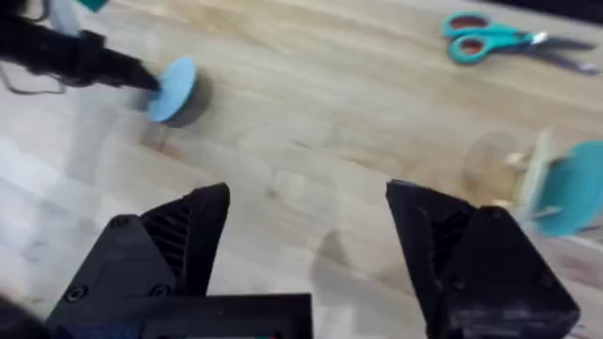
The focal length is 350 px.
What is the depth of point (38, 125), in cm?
59.0
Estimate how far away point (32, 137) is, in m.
0.585
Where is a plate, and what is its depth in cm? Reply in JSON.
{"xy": [174, 88], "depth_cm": 53.9}
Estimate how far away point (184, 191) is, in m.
0.514
